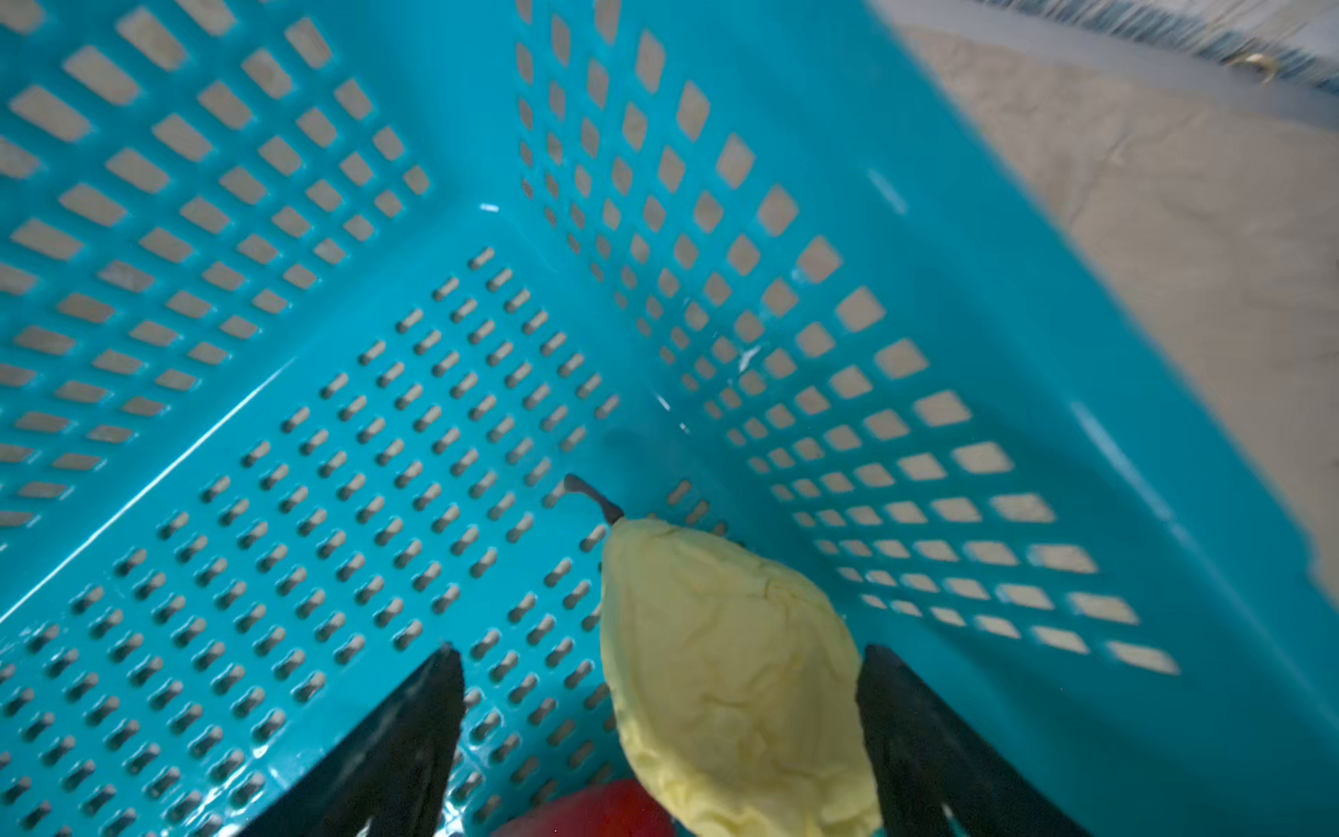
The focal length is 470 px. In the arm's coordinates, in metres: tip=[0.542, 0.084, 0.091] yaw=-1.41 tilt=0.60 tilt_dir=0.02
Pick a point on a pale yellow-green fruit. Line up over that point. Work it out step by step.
Pale yellow-green fruit: at (724, 689)
Spot straight below the gripper: (651, 658)
Offset right in the picture ≈ 0.015 m
Offset up in the picture ≈ -0.005 m
Picture right, in the arm's axes = (cos(yaw), sin(yaw)) = (cos(-1.41), sin(-1.41)) = (0.160, -0.987)
Picture up, in the arm's axes = (-sin(yaw), cos(yaw)) = (0.987, 0.160)
Move = offset right × picture right + offset up × picture up = 0.015 × (0.160, -0.987) + (-0.005) × (0.987, 0.160) = (-0.003, -0.016) m
New position = tip + move = (0.542, 0.084) + (-0.003, -0.016) = (0.539, 0.068) m
Distance to move = √((-0.003)² + (-0.016)²) = 0.016 m
Lined up to begin with (within 0.02 m)? 0.016 < 0.02, so yes
